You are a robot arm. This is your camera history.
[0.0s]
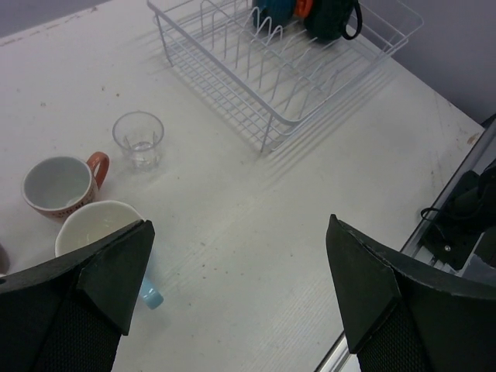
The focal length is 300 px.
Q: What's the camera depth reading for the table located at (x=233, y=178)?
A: around 464 mm
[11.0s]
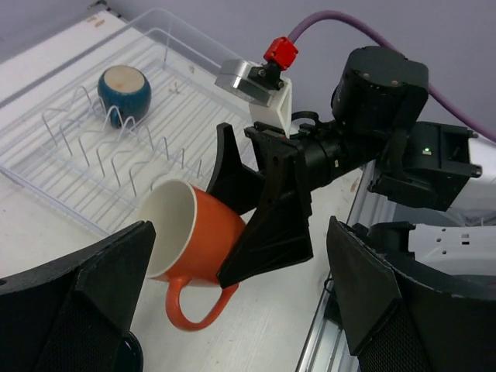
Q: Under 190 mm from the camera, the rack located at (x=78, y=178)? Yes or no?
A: no
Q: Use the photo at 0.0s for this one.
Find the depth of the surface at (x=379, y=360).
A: around 95 mm
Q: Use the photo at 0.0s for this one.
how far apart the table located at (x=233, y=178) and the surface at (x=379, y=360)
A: around 382 mm
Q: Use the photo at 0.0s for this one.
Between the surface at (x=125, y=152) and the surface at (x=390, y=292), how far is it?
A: around 377 mm
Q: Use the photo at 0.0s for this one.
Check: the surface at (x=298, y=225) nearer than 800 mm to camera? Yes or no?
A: yes
